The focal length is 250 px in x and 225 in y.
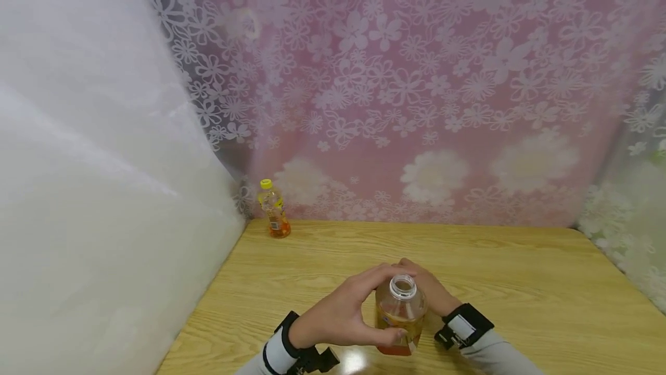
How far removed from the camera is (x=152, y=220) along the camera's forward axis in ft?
1.51

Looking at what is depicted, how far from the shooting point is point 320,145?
2.183 ft

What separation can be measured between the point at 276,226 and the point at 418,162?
0.46 meters

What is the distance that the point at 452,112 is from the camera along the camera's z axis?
1.885 feet

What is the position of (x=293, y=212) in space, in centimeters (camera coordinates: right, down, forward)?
(-11.7, 9.3, 84.3)

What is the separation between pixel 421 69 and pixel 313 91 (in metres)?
0.24

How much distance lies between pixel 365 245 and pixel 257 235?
1.133 feet

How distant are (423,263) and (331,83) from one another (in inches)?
21.82

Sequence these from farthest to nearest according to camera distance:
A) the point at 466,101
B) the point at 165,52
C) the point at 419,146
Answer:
the point at 419,146 > the point at 466,101 > the point at 165,52

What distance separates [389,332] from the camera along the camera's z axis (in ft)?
0.99

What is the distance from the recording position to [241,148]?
0.70 metres

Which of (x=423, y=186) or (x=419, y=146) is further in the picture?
(x=423, y=186)

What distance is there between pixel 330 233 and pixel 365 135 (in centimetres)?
35.5

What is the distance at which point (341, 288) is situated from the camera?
0.34 meters

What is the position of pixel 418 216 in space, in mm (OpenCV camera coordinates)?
(283, 100, 784)

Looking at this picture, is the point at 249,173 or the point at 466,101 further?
the point at 249,173

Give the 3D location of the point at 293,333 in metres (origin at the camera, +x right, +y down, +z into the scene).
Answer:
(-0.045, 0.212, 0.327)

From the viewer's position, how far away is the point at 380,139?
0.64 meters

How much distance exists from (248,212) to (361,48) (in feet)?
2.09

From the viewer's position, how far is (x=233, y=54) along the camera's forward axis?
530mm

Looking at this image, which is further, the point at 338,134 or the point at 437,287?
the point at 338,134

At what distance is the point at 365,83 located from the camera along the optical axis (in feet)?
1.80

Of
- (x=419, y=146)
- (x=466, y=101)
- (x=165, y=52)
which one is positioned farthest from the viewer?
(x=419, y=146)
